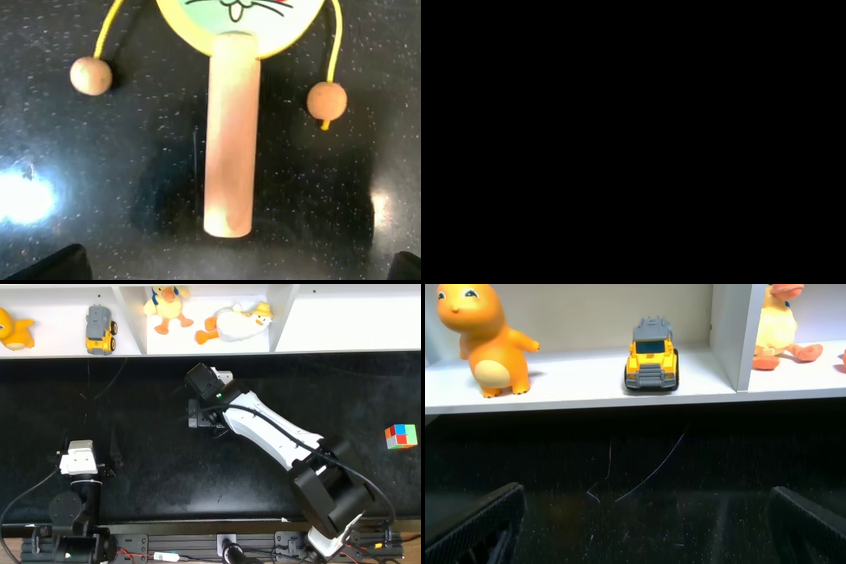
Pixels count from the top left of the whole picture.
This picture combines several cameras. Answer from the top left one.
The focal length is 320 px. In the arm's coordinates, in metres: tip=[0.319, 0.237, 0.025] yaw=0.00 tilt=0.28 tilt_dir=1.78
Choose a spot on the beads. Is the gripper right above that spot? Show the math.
Beads: at (326, 100)
Going straight down, the gripper lands at: (242, 234)
Offset right in the picture ≈ 0.023 m
Offset up in the picture ≈ 0.048 m
Picture right, in the arm's axes = (cos(yaw), sin(yaw)) = (cos(0.00), sin(0.00)) = (1.000, 0.000)
Picture up, in the arm's axes = (-sin(yaw), cos(yaw)) = (0.000, 1.000)
Move = offset right · picture right + offset up · picture up = 0.023 · (1.000, 0.000) + 0.048 · (0.000, 1.000) = (0.023, 0.048) m
New position = tip + move = (0.319, 0.237) + (0.023, 0.048) = (0.342, 0.285) m
Length of the move = √(0.023² + 0.048²) = 0.053 m
Lined up (within 0.02 m)? 0.053 ≥ 0.02, so no
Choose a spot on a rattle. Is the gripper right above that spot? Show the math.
Rattle: at (239, 9)
Going straight down, the gripper lands at: (242, 234)
Offset right in the picture ≈ -0.001 m
Offset up in the picture ≈ 0.070 m
Picture right, in the arm's axes = (cos(yaw), sin(yaw)) = (cos(0.00), sin(0.00)) = (1.000, 0.000)
Picture up, in the arm's axes = (-sin(yaw), cos(yaw)) = (0.000, 1.000)
Move = offset right · picture right + offset up · picture up = -0.001 · (1.000, 0.000) + 0.070 · (0.000, 1.000) = (-0.001, 0.070) m
New position = tip + move = (0.319, 0.237) + (-0.001, 0.070) = (0.318, 0.307) m
Length of the move = √((-0.001)² + 0.070²) = 0.070 m
Lined up (within 0.02 m)? 0.070 ≥ 0.02, so no
